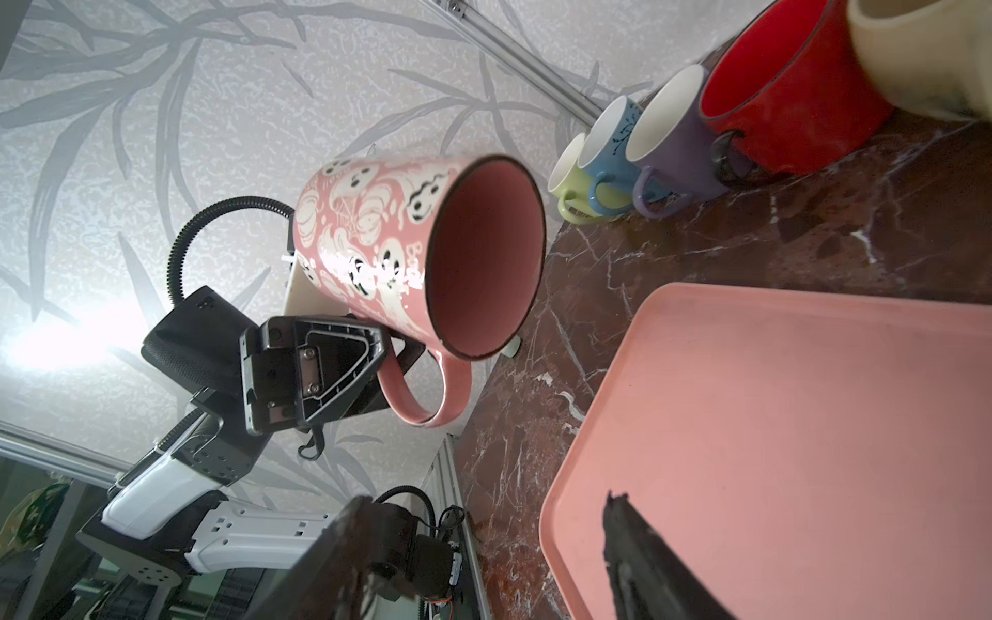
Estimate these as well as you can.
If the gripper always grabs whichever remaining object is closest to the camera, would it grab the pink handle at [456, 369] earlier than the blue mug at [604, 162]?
Yes
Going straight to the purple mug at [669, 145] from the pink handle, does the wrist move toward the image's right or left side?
Right
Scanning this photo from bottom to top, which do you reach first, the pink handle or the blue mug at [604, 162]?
The pink handle
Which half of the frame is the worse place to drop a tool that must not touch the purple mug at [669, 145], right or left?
Right
